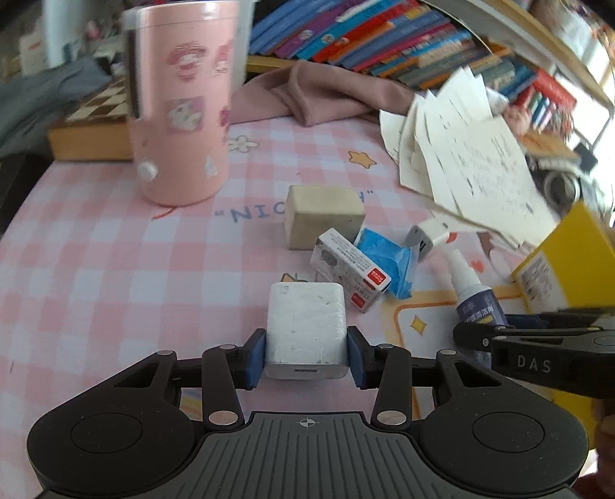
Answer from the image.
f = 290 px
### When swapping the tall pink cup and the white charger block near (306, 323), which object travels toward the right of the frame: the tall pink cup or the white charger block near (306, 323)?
The tall pink cup.

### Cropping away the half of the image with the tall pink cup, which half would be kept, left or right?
Right.

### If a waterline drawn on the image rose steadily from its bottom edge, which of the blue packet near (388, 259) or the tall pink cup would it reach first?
The blue packet.

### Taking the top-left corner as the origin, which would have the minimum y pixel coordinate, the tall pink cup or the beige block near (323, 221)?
The tall pink cup.

